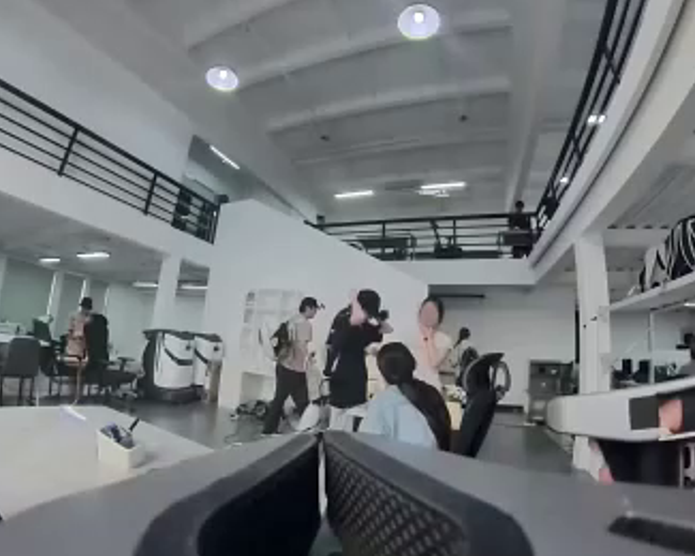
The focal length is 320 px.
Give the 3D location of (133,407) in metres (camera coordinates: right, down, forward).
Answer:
(-2.675, 1.684, 3.423)

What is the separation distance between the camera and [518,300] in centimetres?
578.2

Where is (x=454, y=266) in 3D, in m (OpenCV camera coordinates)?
(1.797, -0.191, 5.328)

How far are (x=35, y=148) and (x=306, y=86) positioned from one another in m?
4.701

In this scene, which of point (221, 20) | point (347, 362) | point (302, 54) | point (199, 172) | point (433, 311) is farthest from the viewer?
point (199, 172)

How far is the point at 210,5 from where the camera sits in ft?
12.532

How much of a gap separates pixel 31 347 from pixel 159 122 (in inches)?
161.35

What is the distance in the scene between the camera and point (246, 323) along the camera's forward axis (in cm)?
488.8

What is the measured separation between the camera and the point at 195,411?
12.406ft

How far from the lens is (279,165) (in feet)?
24.753

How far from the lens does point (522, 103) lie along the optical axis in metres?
4.991

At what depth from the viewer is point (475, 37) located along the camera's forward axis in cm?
433.3

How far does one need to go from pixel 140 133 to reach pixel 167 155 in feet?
2.081

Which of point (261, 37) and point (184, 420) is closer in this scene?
point (184, 420)

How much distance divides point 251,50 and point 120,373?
5538 millimetres

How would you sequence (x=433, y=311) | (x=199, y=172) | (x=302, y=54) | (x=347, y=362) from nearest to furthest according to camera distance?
(x=347, y=362) → (x=433, y=311) → (x=302, y=54) → (x=199, y=172)

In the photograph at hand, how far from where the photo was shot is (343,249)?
15.280ft

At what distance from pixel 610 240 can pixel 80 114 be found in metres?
7.159

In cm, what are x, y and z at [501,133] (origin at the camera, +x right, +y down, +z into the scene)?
(337.7, -307.9, 634.4)

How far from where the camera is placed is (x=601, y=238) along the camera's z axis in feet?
9.391

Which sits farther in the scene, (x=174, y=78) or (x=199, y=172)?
(x=199, y=172)

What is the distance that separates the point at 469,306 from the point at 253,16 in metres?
6.307

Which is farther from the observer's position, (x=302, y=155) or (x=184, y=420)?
(x=302, y=155)
